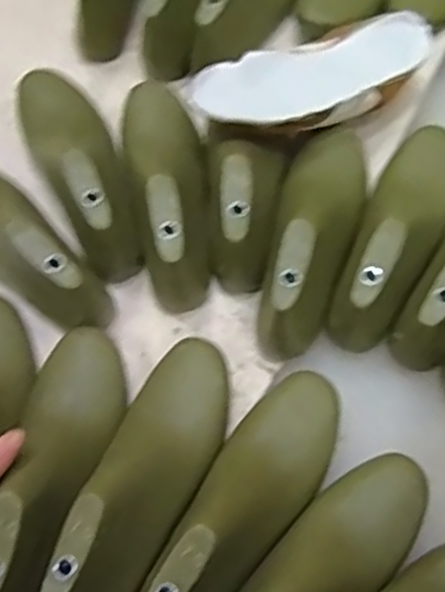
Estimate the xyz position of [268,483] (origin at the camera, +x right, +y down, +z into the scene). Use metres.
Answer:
(0.036, 0.145, 0.510)

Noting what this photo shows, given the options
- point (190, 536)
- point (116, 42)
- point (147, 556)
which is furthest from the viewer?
point (116, 42)

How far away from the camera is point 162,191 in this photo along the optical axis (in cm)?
59.1

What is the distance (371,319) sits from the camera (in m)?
0.593

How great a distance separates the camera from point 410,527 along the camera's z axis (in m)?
0.508

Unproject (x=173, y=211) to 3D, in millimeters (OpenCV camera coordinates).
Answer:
(-41, -71, 587)

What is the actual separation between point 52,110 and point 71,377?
0.908ft

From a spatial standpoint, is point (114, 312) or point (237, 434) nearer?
point (237, 434)

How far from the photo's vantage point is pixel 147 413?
0.540 metres

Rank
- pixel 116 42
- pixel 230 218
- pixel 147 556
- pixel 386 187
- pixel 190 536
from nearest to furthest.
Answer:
1. pixel 190 536
2. pixel 147 556
3. pixel 230 218
4. pixel 386 187
5. pixel 116 42

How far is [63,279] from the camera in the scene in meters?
0.569

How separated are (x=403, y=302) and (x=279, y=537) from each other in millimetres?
238

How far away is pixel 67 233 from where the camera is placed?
0.670m

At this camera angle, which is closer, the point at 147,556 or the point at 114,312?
the point at 147,556

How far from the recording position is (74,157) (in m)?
0.615

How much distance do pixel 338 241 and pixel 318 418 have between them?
0.548 feet

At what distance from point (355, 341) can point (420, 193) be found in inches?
6.19

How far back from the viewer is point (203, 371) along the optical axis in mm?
565

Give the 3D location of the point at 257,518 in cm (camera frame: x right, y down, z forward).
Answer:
(2.6, 16.8, 49.4)

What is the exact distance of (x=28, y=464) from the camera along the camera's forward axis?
497 millimetres

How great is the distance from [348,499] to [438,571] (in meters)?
0.085

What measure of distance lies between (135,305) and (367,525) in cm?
28.9

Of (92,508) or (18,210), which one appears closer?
(92,508)
